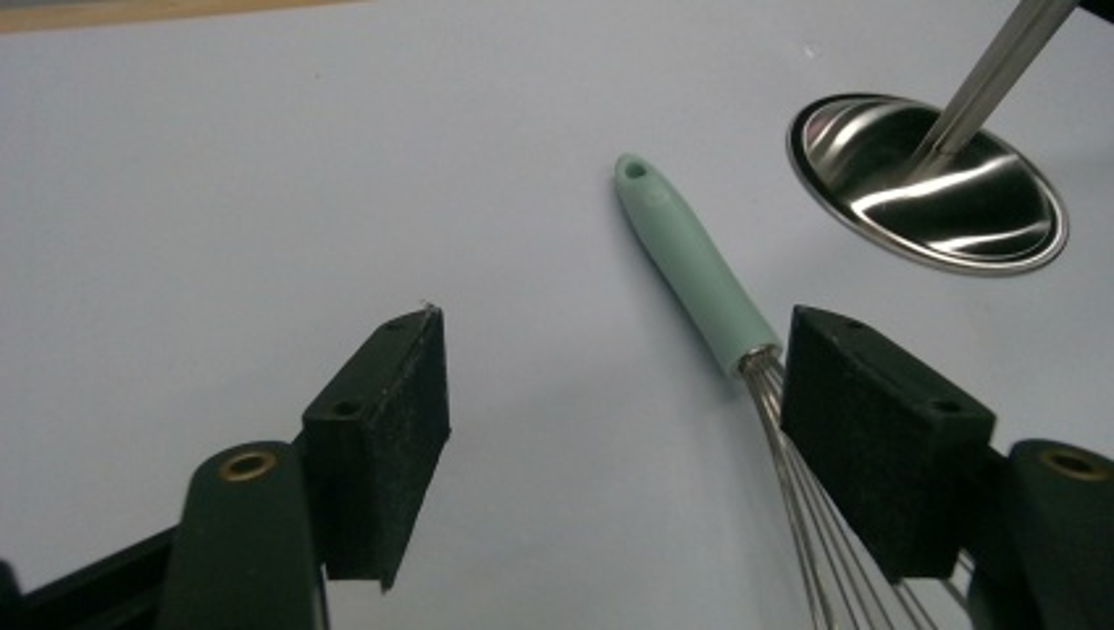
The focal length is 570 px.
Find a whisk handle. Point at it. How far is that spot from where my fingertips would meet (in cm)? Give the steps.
Where the fingertips would meet: pixel (606, 353), depth ≈ 11.4 cm
Whisk handle: pixel (736, 332), depth ≈ 20.1 cm
Forward = object depth - fingertip depth = 20.1 - 11.4 = 8.7 cm
Right of the fingertips ≈ 5.4 cm
Down from the fingertips ≈ -0.2 cm
Straight-line distance = sqrt(forward^2 + right^2 + down^2) = sqrt(8.7^2 + 5.4^2 + (-0.2)^2) = 10.2 cm
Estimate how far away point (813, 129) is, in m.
0.321
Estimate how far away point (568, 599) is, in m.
0.168
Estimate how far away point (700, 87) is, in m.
0.343
